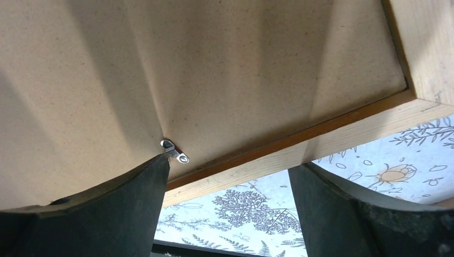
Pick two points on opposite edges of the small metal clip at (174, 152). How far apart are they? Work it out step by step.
Actual size ≈ 2.2 cm
Opposite edges: (161, 140), (186, 163)
Size in the image = √((186 - 161)² + (163 - 140)²) = 34 px
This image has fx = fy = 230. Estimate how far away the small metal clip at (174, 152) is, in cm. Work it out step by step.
Depth = focal length × actual size / size in the image = 230 × 2.2 / 34 = 14.9 cm
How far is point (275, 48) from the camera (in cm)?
10.0
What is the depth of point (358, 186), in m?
0.091
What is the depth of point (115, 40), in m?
0.108
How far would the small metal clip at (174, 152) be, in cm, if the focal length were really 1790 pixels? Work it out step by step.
Depth = focal length × actual size / size in the image = 1790 × 2.2 / 34 = 115.8 cm
